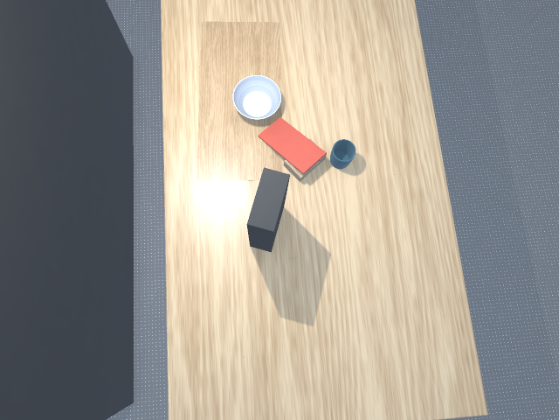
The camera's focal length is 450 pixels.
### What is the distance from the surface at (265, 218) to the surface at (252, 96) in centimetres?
43.6

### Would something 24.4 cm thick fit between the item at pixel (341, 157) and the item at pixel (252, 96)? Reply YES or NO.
NO

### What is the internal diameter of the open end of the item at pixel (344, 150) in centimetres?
5.1

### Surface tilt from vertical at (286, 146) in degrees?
72

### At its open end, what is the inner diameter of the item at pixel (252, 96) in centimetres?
11.3

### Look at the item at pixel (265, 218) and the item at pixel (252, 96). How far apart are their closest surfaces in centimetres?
19.2

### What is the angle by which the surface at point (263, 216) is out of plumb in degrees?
90

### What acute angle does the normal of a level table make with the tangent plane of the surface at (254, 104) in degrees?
90

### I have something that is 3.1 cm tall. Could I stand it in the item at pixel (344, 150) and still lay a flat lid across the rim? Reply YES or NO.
YES

